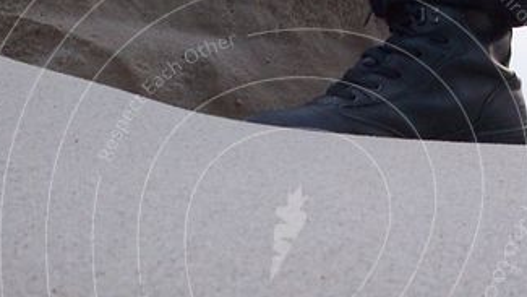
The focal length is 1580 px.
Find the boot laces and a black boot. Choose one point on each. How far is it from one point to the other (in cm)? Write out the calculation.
Boot laces: at (388, 54), depth ≈ 156.8 cm
Black boot: at (424, 83), depth ≈ 155.1 cm
Offset in the image plane ≈ 4.6 cm
Depth offset = 156.8 − 155.1 = 1.7 cm
Straight-line distance = √(offset in the image plane² + depth offset²) = √(4.6² + 1.7²) = 4.9 cm
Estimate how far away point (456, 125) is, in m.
1.560
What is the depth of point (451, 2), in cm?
158.6
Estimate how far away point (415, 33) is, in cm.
158.7
